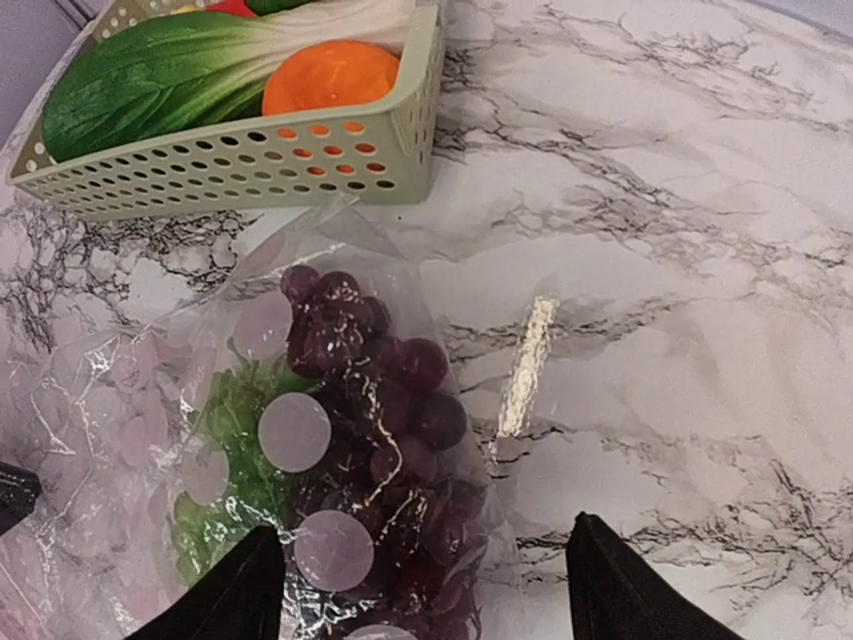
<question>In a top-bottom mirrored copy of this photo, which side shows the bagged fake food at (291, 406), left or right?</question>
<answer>left</answer>
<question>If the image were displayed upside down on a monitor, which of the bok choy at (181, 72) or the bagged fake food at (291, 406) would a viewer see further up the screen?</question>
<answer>the bagged fake food</answer>
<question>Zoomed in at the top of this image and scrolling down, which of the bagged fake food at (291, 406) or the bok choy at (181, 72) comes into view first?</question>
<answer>the bok choy</answer>
